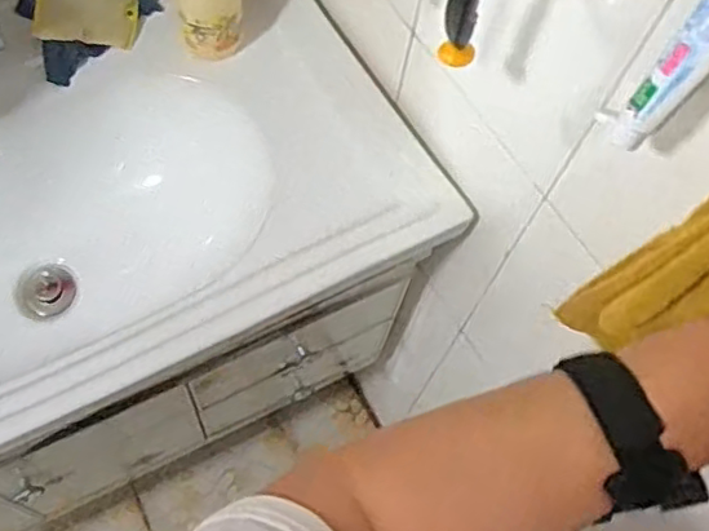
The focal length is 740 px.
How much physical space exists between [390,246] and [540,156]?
15.9 centimetres

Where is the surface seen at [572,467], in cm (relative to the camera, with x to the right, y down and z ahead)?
(9.5, 9.0, 35.8)

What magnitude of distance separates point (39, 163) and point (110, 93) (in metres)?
0.113

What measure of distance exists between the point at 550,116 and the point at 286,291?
0.868 feet

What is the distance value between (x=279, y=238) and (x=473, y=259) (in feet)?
1.070

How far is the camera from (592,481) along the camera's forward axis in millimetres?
365

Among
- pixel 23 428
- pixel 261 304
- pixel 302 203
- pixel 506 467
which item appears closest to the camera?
pixel 506 467

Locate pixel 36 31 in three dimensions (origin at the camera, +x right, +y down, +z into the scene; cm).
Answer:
(-33.7, -25.0, 73.8)

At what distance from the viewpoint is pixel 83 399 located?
0.615 meters

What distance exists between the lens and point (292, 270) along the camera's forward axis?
0.684m

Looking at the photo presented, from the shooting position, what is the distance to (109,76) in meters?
0.789

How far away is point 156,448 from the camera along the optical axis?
3.298ft

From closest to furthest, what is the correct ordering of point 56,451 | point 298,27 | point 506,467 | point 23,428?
point 506,467, point 23,428, point 298,27, point 56,451

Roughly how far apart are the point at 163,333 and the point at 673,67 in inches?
17.74

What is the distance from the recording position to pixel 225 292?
0.678 metres

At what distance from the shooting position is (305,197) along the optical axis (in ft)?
2.467

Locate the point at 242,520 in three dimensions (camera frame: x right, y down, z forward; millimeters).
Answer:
(-50, 111, 323)

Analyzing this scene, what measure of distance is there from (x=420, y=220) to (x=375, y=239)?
0.156 feet

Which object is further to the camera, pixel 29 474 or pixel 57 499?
pixel 57 499

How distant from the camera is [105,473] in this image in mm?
971

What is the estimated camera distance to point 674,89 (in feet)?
1.293

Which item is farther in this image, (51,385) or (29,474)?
(29,474)

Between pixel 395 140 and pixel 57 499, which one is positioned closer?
pixel 395 140
